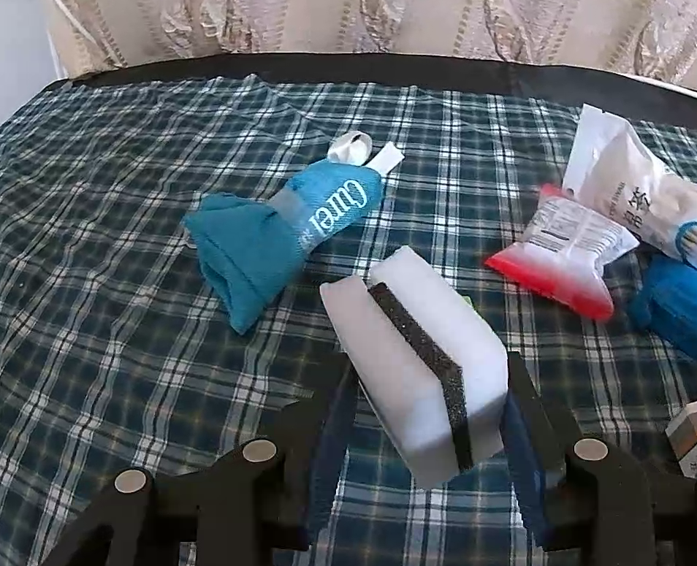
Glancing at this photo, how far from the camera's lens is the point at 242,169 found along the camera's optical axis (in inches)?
11.59

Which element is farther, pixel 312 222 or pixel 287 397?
pixel 312 222

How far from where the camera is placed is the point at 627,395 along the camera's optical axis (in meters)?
0.17

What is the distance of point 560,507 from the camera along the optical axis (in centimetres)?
6.3

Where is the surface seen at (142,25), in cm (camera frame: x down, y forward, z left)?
(-26.4, 39.1, 23.5)

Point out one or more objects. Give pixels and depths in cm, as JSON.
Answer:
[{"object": "plaid tablecloth", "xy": [61, 333], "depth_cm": 20.8}]

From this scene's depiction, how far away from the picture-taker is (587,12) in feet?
1.10

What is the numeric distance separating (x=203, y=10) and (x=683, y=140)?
0.48 m

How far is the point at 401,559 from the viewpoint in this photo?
0.14 metres

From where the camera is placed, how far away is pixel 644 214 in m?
0.20

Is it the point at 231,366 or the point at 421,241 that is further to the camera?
the point at 421,241

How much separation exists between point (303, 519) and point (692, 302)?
7.98 inches

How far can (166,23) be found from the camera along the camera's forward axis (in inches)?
15.41

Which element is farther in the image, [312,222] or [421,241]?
[421,241]

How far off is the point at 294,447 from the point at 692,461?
0.515ft

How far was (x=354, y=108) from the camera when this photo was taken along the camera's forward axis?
34.5 centimetres

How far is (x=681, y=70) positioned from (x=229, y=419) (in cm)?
52.9

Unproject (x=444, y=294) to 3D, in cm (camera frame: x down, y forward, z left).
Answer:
(0.3, 10.7, -2.3)
